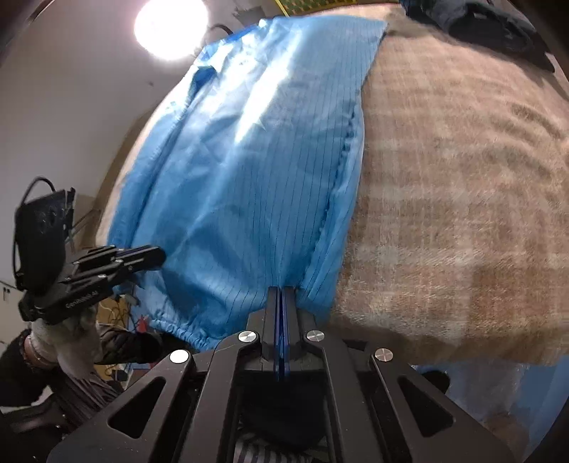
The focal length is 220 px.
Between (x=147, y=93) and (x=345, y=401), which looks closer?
(x=345, y=401)

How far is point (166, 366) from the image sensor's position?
63mm

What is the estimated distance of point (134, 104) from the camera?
5.979 feet

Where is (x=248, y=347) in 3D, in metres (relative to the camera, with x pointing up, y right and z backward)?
(-0.046, -0.013, -0.081)

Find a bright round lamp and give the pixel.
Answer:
(170, 26)

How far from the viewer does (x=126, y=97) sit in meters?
1.689

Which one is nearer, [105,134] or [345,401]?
[345,401]

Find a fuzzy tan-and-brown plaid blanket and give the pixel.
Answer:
(462, 199)

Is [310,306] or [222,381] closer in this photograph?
[222,381]

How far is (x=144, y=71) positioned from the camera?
138.5cm

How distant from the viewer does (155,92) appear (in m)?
1.683

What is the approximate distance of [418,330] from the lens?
107 millimetres

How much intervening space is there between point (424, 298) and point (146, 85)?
264.7 cm

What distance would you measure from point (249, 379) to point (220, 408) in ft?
0.085

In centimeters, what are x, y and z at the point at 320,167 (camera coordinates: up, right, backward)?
(4.8, 2.8, -14.6)

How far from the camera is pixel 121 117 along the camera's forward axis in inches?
73.80

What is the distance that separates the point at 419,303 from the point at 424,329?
0.019 metres

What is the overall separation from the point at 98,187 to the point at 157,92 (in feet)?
4.237

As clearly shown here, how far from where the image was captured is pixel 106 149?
184.8 centimetres
